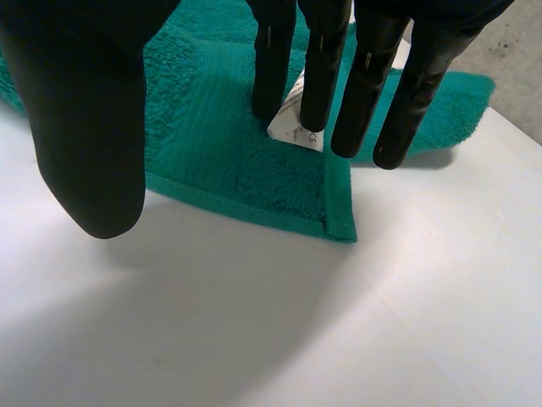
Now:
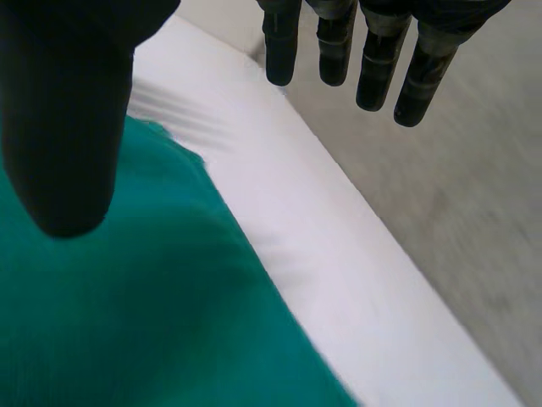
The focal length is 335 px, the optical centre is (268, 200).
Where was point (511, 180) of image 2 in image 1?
out of view
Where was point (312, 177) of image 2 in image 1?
out of view
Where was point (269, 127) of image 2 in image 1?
out of view
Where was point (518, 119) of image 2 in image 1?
out of view
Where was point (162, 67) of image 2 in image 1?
out of view
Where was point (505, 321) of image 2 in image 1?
[508, 65]
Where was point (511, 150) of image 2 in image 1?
out of view
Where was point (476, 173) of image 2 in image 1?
out of view
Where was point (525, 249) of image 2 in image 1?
out of view
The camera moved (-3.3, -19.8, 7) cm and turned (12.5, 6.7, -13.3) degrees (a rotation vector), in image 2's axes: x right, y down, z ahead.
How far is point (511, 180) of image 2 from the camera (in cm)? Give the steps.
Same point in image 1: out of view, so can't triangulate
Depth ≈ 52.7 cm
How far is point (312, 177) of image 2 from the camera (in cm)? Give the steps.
Same point in image 1: out of view, so can't triangulate
Depth ≈ 56.1 cm
